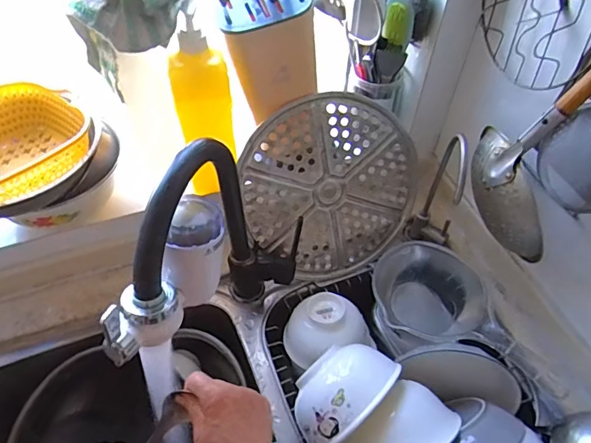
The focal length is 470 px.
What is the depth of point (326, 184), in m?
0.693
